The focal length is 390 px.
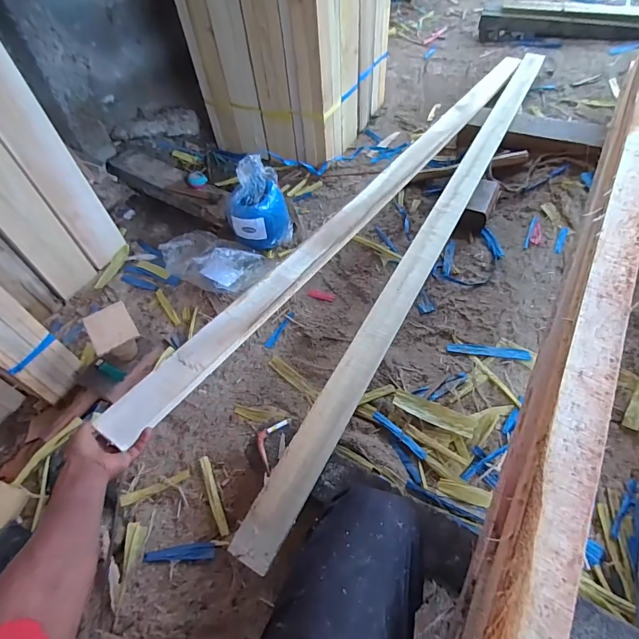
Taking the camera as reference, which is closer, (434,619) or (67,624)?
(67,624)

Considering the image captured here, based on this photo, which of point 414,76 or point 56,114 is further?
point 414,76

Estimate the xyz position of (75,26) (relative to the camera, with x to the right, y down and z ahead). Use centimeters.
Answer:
(-76.1, -91.3, 120.8)

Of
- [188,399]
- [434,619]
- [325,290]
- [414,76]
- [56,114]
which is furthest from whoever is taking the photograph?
[414,76]

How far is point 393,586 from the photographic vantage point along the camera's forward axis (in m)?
0.504

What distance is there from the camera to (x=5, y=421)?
3.073 ft

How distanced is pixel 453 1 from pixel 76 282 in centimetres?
236.0

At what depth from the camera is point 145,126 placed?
1.467 m

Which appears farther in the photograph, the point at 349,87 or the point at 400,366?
the point at 349,87

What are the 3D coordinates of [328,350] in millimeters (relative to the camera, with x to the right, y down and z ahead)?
(22, 77, 949)

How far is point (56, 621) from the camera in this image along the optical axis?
1.188ft

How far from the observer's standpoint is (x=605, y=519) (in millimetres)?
709

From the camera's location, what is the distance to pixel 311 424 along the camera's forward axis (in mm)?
740

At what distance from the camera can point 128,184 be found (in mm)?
1359

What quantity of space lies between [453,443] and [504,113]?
3.776 ft

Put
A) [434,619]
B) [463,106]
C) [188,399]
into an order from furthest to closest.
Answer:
[463,106], [188,399], [434,619]

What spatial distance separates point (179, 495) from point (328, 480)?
0.314 meters

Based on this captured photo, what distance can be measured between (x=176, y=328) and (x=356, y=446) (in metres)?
0.578

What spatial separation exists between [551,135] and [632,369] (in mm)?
878

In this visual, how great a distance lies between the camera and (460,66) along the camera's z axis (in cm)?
172.4

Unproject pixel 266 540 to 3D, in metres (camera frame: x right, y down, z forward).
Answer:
(-0.087, 0.365, 0.639)

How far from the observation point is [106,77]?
4.506 ft

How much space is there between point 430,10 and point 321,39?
1.429 meters
